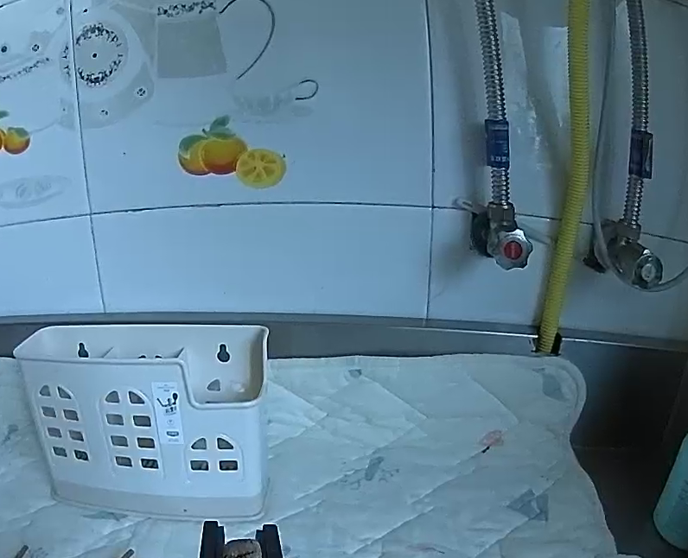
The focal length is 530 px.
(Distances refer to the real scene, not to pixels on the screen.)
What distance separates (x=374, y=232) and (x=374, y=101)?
0.399ft

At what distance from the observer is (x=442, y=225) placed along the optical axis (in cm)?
49.0

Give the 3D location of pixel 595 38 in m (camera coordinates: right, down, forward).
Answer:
(0.242, -0.235, 0.423)

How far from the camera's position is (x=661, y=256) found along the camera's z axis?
483 millimetres

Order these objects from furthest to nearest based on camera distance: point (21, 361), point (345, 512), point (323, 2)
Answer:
1. point (323, 2)
2. point (345, 512)
3. point (21, 361)

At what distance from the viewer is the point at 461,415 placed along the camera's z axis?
1.630 ft

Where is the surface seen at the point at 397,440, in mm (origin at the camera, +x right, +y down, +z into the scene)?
(54, 152, 492)

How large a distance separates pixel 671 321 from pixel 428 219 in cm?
28.9

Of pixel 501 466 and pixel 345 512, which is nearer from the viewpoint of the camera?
pixel 345 512

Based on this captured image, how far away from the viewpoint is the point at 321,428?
503 mm

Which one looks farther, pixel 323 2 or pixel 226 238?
pixel 226 238

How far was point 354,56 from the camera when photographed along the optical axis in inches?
17.73

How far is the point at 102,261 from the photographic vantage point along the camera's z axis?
505 millimetres

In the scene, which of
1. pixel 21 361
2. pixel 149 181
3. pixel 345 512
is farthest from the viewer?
pixel 149 181

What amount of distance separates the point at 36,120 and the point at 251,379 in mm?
348

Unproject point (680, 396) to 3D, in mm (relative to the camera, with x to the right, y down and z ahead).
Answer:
(377, 99, 493)

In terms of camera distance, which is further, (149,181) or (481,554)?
(149,181)

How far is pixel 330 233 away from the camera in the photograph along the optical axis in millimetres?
495

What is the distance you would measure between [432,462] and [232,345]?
0.215 m

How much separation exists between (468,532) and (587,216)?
12.02 inches

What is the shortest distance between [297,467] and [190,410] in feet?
0.470

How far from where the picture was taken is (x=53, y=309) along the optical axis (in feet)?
1.705

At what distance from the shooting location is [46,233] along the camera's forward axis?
1.631 feet
